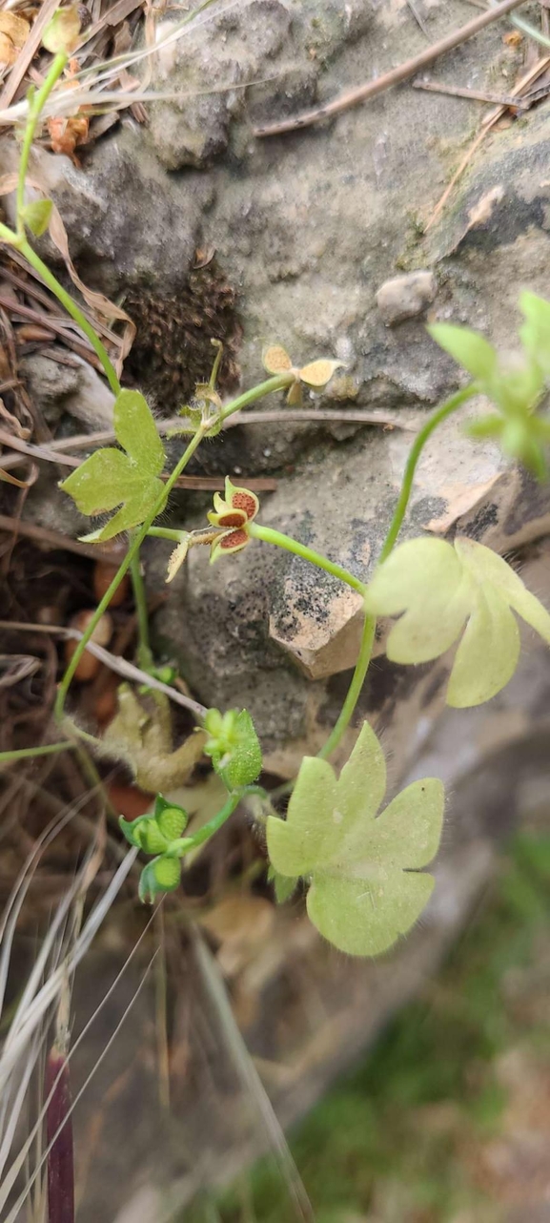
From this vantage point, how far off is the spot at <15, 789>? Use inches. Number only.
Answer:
4.1
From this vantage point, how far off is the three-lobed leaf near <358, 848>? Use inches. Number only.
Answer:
3.0
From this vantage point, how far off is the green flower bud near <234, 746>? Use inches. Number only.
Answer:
2.9
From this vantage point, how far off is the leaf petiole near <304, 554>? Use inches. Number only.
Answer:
2.8
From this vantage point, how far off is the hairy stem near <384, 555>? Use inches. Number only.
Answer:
2.8
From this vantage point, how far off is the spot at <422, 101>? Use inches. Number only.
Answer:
3.5
